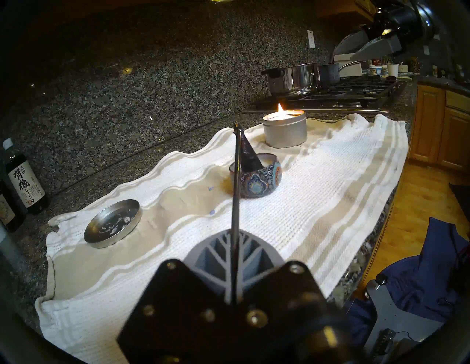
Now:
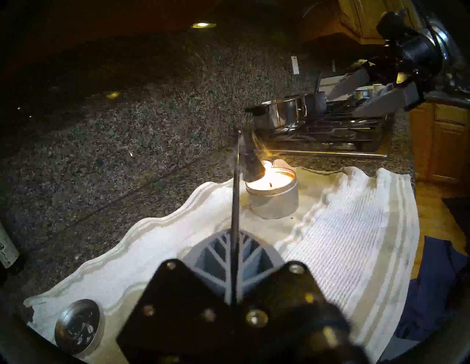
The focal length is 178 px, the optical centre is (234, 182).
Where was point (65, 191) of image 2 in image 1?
[97, 137]
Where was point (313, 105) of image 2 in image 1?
[327, 75]
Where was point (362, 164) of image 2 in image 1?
[365, 117]
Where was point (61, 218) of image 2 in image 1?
[91, 162]
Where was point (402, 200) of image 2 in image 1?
[396, 136]
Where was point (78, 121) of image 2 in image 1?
[111, 76]
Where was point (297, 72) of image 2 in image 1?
[312, 46]
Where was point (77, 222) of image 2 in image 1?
[106, 167]
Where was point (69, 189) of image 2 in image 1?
[100, 137]
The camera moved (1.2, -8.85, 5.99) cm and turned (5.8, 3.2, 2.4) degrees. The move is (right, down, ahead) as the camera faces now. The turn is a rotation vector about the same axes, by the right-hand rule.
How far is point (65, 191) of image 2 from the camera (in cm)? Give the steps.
In image 1: (97, 137)
Lens distortion: too large to triangulate
Estimated depth ≈ 39.7 cm
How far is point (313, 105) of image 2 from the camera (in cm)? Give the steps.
In image 1: (327, 75)
Lens distortion: too large to triangulate
Estimated depth ≈ 76.8 cm
